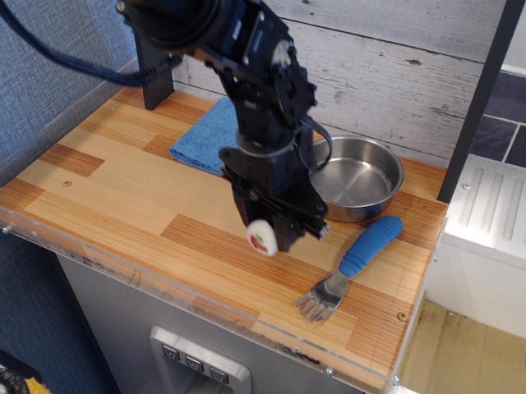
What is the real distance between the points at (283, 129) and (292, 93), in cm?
2.4
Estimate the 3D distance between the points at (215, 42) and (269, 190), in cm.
14.4
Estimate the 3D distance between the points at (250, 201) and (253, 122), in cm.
9.7
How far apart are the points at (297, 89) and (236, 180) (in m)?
0.11
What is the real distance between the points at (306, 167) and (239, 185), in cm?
5.4
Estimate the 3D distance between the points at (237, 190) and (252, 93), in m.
0.10
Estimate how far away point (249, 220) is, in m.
0.41
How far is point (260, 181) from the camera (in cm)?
35.7
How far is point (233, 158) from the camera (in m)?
0.39
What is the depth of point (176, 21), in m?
0.20
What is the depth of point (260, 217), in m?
0.42
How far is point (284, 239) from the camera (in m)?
0.38
